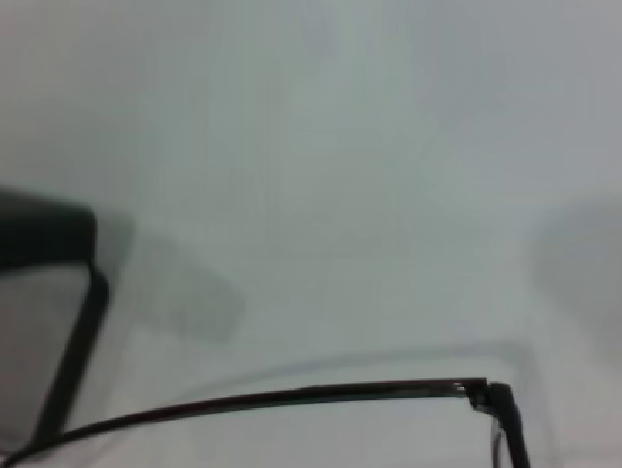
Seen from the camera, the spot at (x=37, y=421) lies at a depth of 28.9 cm.
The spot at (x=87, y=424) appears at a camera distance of 29.2 cm.
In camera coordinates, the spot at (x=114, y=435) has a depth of 29.0 cm.
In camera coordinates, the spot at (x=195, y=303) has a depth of 29.7 cm.
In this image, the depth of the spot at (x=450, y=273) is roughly 28.4 cm.
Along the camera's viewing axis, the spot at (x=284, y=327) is 28.9 cm out.
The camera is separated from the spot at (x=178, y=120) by 31.9 cm.
